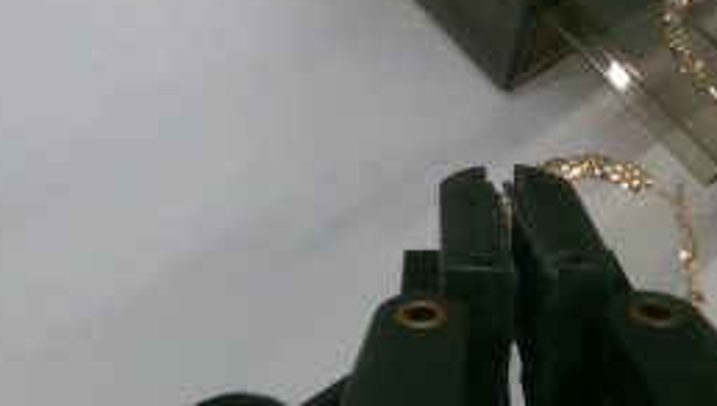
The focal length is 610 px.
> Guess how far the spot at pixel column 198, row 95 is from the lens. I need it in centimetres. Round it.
~20 centimetres.
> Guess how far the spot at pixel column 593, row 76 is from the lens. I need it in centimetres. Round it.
~19 centimetres.
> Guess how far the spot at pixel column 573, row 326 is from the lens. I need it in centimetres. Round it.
~7 centimetres.
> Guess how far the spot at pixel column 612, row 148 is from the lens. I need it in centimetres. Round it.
~18 centimetres.
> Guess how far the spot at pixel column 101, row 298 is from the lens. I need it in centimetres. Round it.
~17 centimetres.
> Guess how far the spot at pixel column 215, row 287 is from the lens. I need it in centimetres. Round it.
~17 centimetres.
